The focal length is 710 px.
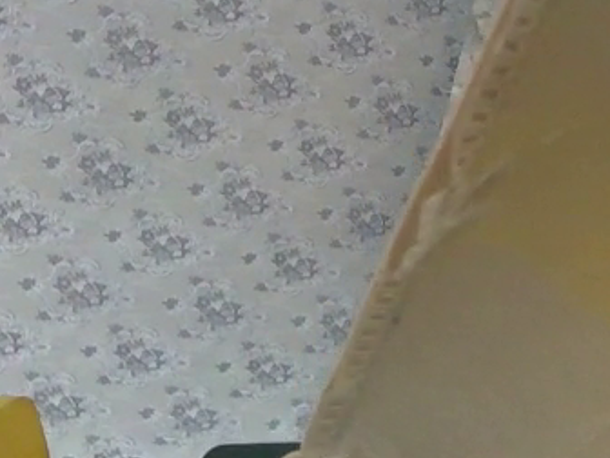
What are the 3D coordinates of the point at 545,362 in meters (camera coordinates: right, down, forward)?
(0.036, 0.020, 0.105)

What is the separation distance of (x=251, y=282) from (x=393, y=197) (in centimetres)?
16.7

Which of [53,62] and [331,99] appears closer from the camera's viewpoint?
[53,62]

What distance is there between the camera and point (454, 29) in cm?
69.2

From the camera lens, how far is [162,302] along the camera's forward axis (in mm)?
717

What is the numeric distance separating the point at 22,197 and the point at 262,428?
1.093 ft

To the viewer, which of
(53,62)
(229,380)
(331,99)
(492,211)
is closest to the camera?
(492,211)

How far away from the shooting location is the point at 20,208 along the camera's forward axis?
0.67 m

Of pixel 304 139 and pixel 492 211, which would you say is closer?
pixel 492 211

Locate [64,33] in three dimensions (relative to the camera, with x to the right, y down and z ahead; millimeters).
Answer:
(-210, -172, 635)

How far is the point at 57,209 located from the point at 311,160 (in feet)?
0.78

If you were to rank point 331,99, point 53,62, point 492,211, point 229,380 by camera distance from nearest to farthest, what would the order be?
point 492,211, point 53,62, point 331,99, point 229,380

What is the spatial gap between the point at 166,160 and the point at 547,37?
2.031 feet

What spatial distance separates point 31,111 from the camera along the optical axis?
2.129 feet

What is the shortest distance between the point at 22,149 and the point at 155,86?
0.419 feet

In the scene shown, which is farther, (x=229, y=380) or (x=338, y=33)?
(x=229, y=380)

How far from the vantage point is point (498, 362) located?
0.11m

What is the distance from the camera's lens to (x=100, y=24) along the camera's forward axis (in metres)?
0.64

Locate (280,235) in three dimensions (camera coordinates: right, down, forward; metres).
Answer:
(-0.023, 0.005, 0.720)

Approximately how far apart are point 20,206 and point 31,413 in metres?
0.61

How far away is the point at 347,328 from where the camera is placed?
0.76 meters

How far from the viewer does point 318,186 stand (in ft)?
2.34

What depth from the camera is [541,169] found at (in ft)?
0.30
